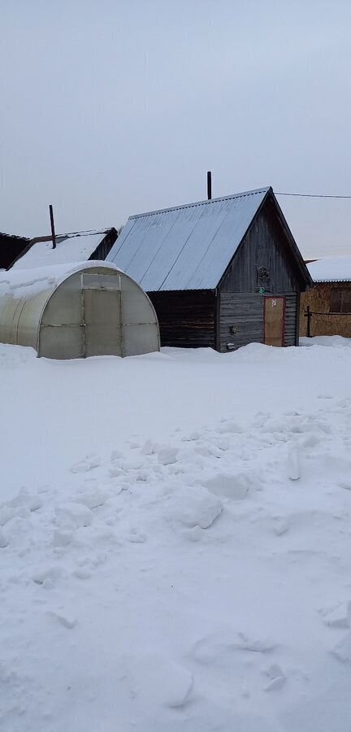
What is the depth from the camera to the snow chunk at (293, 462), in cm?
449.2
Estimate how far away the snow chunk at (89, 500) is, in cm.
397.9
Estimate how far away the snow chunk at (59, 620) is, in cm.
268.2
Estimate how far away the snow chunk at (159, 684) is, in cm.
232.6
